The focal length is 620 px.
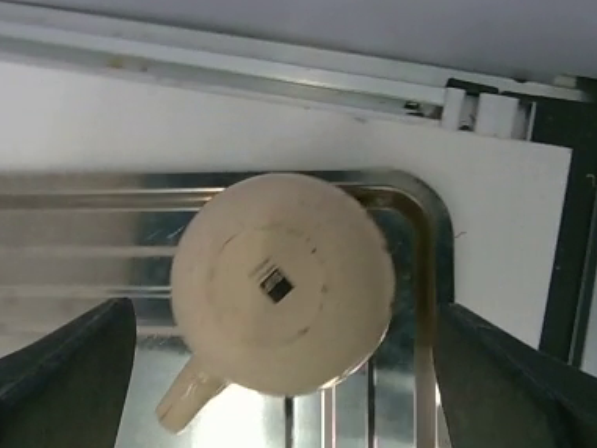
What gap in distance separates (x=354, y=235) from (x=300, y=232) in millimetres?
24

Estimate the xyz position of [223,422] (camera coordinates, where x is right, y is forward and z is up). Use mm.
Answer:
(-40, 329, -107)

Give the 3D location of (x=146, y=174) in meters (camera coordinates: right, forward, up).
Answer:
(-0.083, 0.337, 0.027)

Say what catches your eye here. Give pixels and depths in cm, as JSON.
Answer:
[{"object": "ridged steel tray", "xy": [0, 254], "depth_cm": 34.7}, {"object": "cream ceramic mug", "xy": [282, 278], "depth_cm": 24.0}]

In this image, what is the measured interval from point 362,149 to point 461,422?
8.91 inches

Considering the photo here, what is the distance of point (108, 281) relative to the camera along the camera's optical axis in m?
0.34

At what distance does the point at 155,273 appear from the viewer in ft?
1.11

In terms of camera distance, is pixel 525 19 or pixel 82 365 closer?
pixel 82 365

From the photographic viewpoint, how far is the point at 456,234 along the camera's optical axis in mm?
327

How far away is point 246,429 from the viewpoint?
1.076 ft

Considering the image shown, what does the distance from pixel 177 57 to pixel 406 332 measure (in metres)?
0.20

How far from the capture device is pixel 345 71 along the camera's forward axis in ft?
1.19

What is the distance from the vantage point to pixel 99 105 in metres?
0.35

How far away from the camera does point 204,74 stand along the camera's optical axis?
1.168 ft

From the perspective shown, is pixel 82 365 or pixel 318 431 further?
pixel 318 431

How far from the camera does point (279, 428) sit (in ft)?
1.07

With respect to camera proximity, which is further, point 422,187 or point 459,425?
point 422,187
